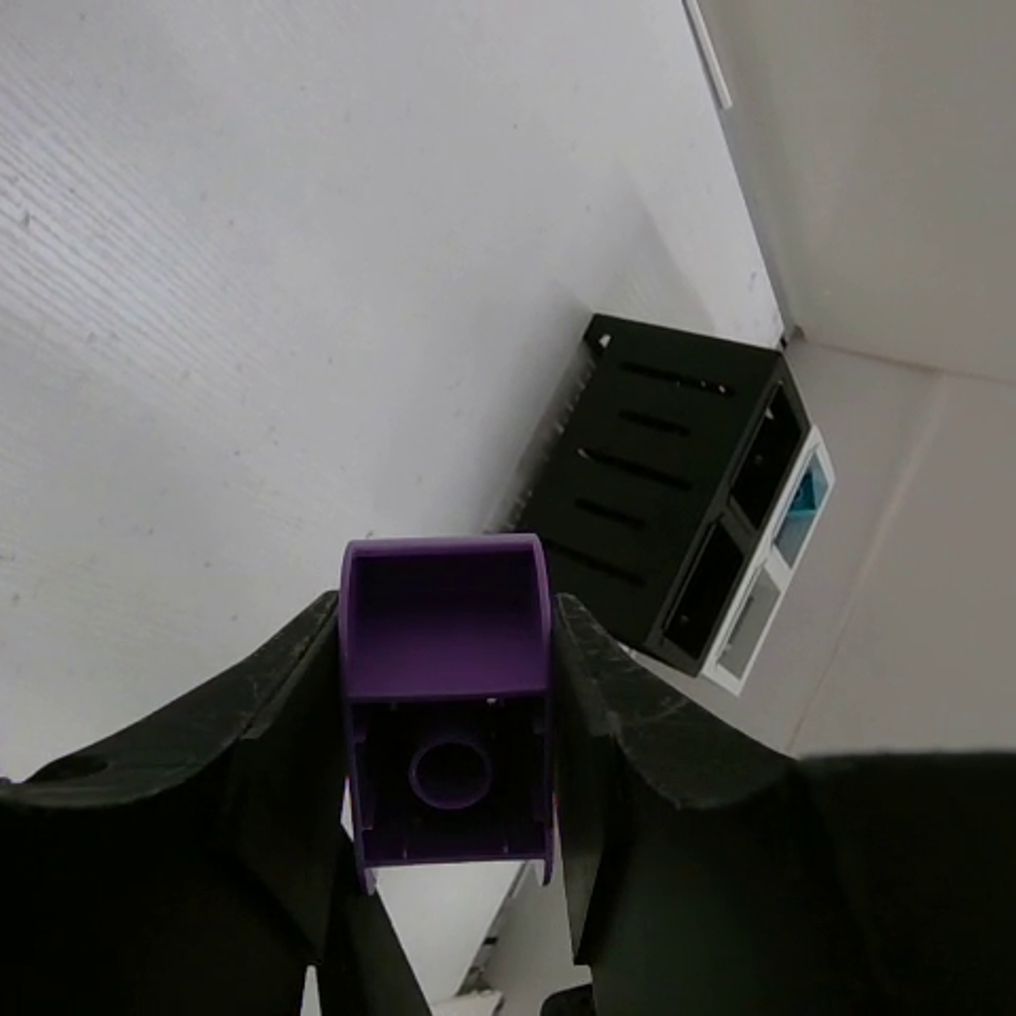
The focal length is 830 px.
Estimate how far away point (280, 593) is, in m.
0.42
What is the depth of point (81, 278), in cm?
29.6
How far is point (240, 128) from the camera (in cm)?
32.3
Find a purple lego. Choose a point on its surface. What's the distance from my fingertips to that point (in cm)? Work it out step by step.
Where the fingertips would meet: pixel (447, 610), depth ≈ 14.9 cm
Purple lego: pixel (443, 625), depth ≈ 13.1 cm
Forward = object depth - fingertip depth = 13.1 - 14.9 = -1.8 cm
Right of the fingertips ≈ 0.0 cm
Down from the fingertips ≈ 0.1 cm
Straight-line distance = √(forward² + right² + down²) = √((-1.8)² + 0.0² + 0.1²) = 1.8 cm
